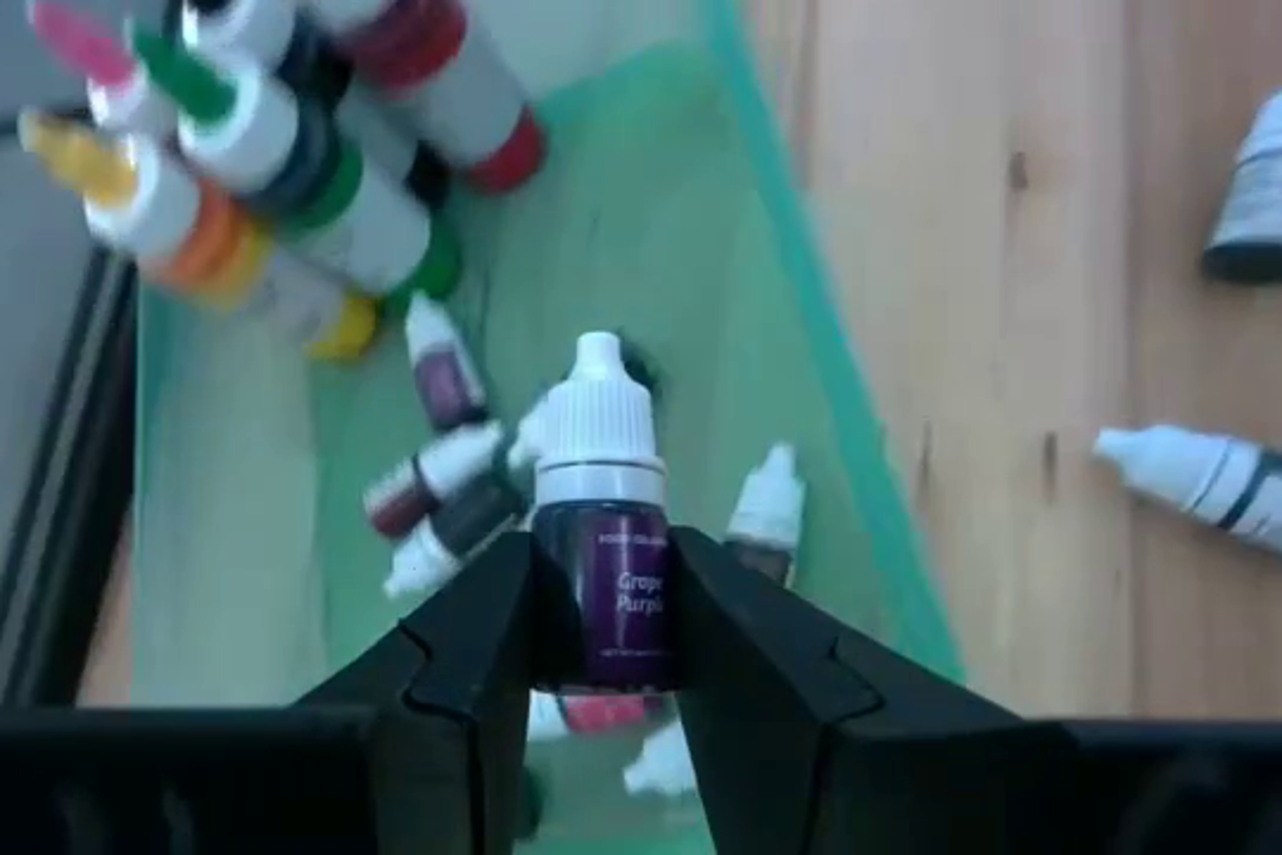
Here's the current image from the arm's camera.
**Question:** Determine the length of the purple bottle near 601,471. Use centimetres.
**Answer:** roughly 4.5 centimetres

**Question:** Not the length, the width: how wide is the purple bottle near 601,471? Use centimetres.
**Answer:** roughly 1.6 centimetres

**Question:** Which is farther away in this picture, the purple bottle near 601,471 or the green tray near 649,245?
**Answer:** the green tray

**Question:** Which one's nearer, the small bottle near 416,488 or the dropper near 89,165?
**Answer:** the dropper

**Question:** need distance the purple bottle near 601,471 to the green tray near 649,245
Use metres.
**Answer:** roughly 0.157 metres

